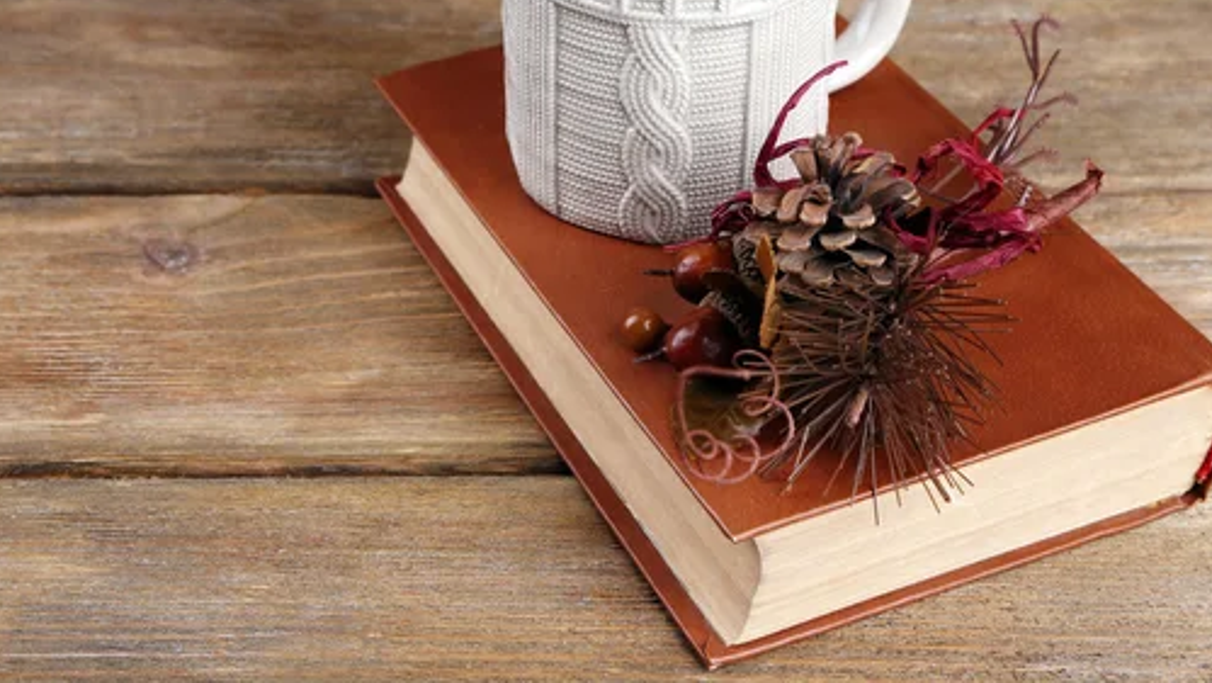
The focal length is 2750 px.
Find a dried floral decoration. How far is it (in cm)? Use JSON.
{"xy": [853, 300], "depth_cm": 64.0}
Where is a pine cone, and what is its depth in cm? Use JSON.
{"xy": [836, 212], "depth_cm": 65.3}
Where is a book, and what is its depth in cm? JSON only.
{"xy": [810, 538], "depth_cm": 64.1}
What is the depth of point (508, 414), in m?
0.723
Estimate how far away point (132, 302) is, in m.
0.761
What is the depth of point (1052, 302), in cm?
69.2
